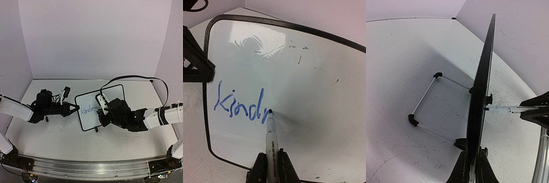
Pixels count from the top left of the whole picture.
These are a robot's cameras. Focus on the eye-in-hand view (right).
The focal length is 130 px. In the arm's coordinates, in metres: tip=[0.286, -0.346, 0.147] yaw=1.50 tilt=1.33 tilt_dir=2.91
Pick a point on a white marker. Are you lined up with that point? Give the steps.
White marker: at (505, 109)
Where the gripper would land if lowered straight down: (427, 174)
Error right in the picture ≈ 0.051 m
Error up in the picture ≈ 0.070 m
Picture right, in the arm's axes = (cos(yaw), sin(yaw)) = (cos(1.50), sin(1.50)) = (0.071, 0.997)
Picture up, in the arm's axes = (-sin(yaw), cos(yaw)) = (-0.997, 0.071)
Move = error right · picture right + error up · picture up = 0.051 · (0.071, 0.997) + 0.070 · (-0.997, 0.071) = (-0.066, 0.056) m
Goal = tip + move = (0.286, -0.346) + (-0.066, 0.056) = (0.220, -0.290) m
Distance to move = √((-0.066)² + 0.056²) = 0.087 m
Lined up (within 0.02 m)? 0.087 ≥ 0.02, so no
